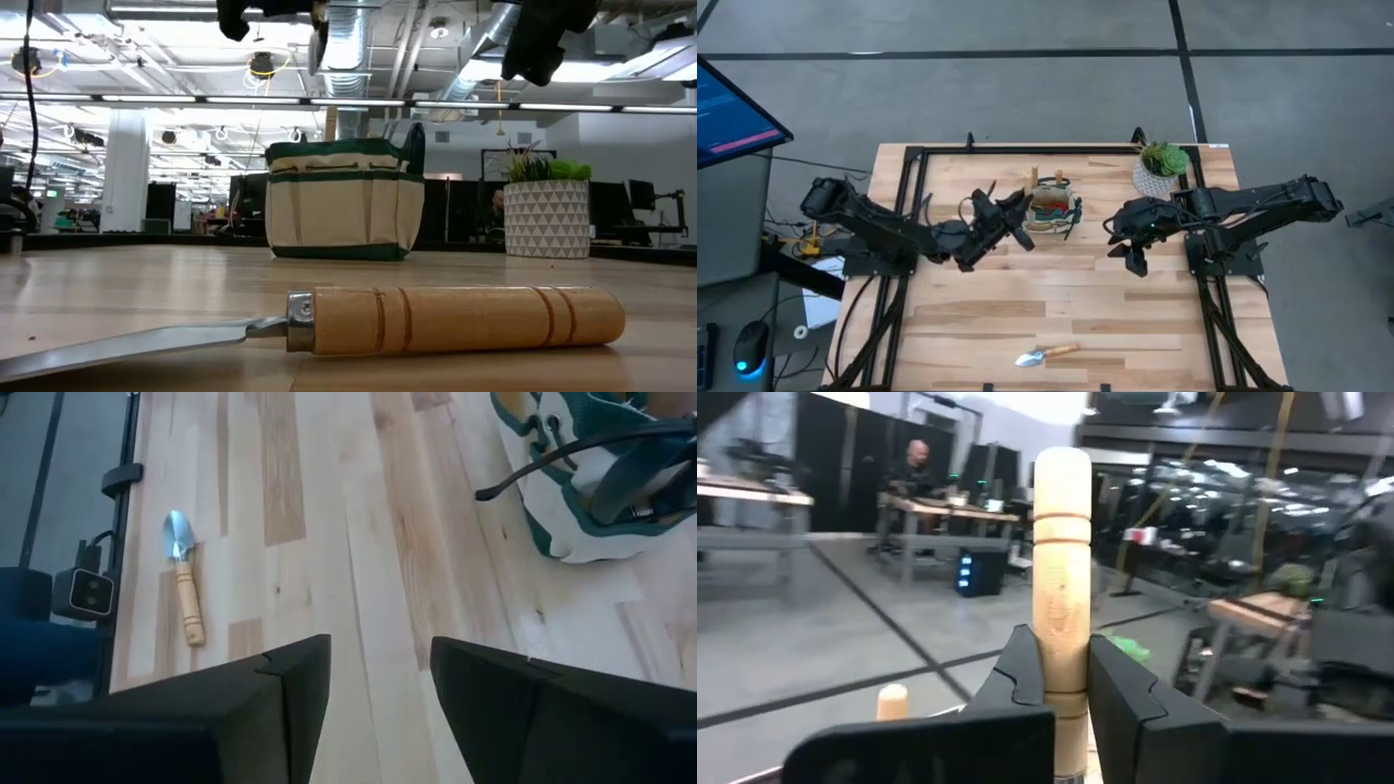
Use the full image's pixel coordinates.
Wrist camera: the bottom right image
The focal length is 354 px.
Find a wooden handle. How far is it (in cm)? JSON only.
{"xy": [1062, 556], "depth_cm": 9.5}
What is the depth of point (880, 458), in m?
4.51
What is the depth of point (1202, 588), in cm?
486.1
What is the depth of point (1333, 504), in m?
3.96
